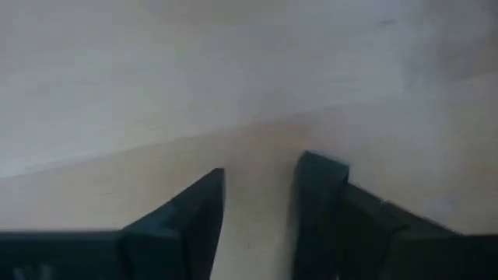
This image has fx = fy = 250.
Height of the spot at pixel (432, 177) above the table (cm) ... 0.0
